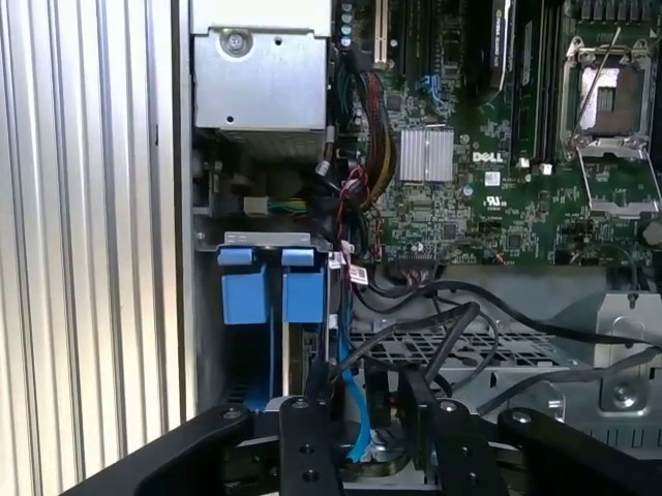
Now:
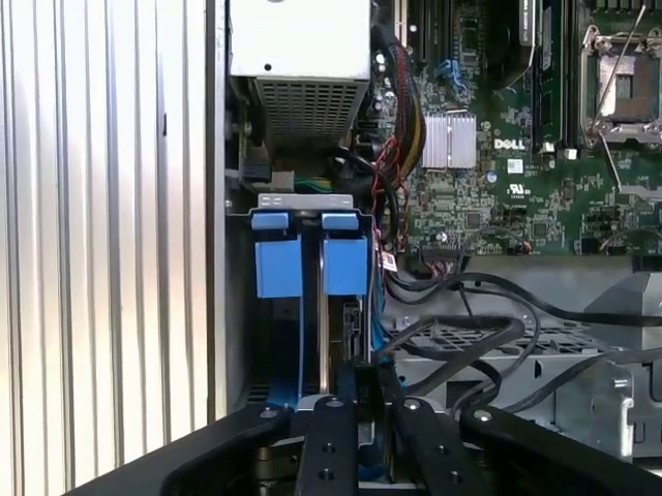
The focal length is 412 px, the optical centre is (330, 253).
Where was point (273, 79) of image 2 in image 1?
[235, 129]
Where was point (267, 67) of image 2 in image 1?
[229, 119]
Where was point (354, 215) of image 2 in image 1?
[311, 251]
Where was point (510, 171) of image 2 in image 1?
[487, 183]
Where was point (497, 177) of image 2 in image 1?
[472, 190]
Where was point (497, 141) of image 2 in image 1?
[475, 153]
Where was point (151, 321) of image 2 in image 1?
[147, 320]
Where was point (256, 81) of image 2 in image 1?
[220, 130]
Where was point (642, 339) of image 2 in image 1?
[595, 355]
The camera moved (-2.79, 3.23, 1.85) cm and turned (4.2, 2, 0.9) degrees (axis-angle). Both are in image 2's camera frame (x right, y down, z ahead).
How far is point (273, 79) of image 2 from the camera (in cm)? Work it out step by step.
Match in image 1: (235, 129)
Lens distortion: small
Corrected for the turn = (235, 129) rotated by (-4.2, -2, -0.9) degrees = (220, 162)
Disparity in y = 162 - 79 = 83 px
Pixels from centre = 162 - 253 = -91 px
Depth = (focal length * move down - pixels from centre * move ahead) / disparity = (412 * 3.23 - (-91) * 1.85) / 83 = (1330.76 - (-168.35)) / 83 = 1499.11 / 83 = 18.1 cm
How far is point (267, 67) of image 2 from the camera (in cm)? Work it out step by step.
Match in image 1: (229, 119)
Lens distortion: small
Corrected for the turn = (229, 119) rotated by (-4.2, -2, -0.9) degrees = (214, 152)
Disparity in y = 152 - 67 = 85 px
Pixels from centre = 152 - 253 = -101 px
Depth = (focal length * move down - pixels from centre * move ahead) / disparity = (412 * 3.23 - (-101) * 1.85) / 85 = (1330.76 - (-186.85)) / 85 = 1517.61 / 85 = 17.9 cm
